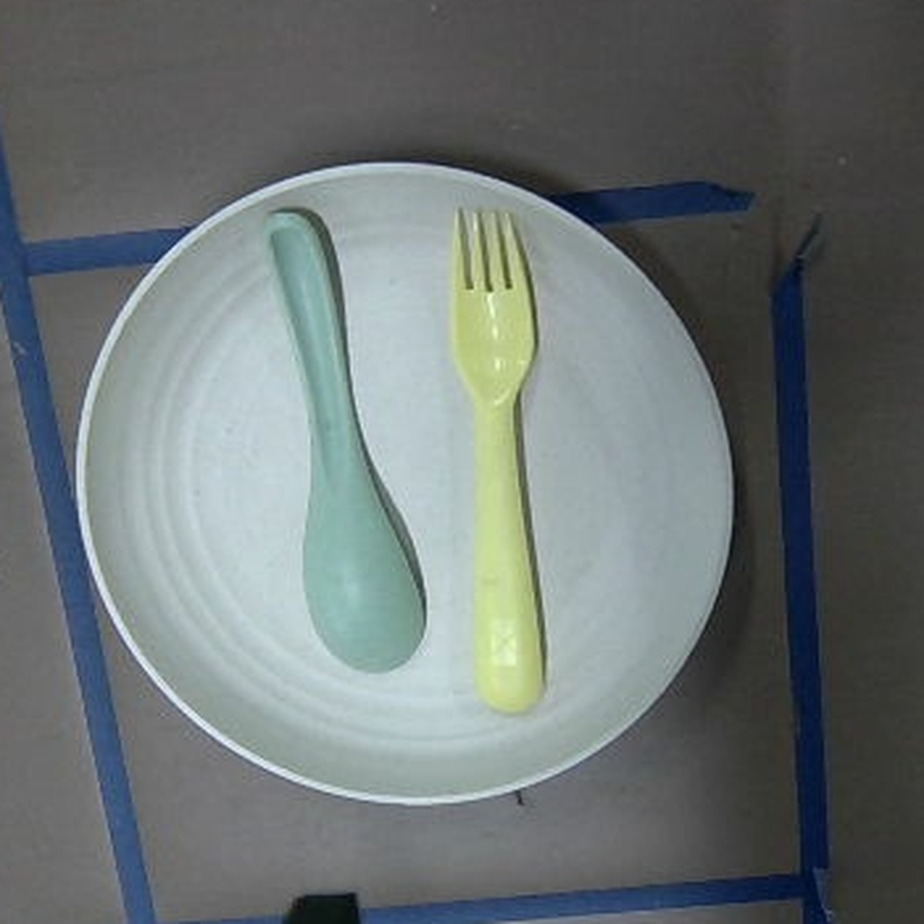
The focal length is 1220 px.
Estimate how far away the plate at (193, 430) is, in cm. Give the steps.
Actual span ≈ 19.2 cm
Edge pixels: (80, 483), (730, 483)
Apparent span = 730 - 80 = 650 px
Distance = focal length * actual span / apparent span = 1220 * 19.2 / 650 = 36.0 cm
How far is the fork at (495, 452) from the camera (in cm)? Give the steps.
Actual span ≈ 15.2 cm
Edge pixels: (490, 211), (502, 708)
Apparent span = sqrt((502 - 490)^2 + (708 - 211)^2) = 497 px
Distance = focal length * actual span / apparent span = 1220 * 15.2 / 497 = 37.3 cm
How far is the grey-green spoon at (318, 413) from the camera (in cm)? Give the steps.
Actual span ≈ 14.1 cm
Edge pixels: (269, 216), (382, 668)
Apparent span = sqrt((382 - 269)^2 + (668 - 216)^2) = 466 px
Distance = focal length * actual span / apparent span = 1220 * 14.1 / 466 = 36.9 cm
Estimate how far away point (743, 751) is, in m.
0.403
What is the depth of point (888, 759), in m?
0.406
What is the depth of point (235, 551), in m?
0.376
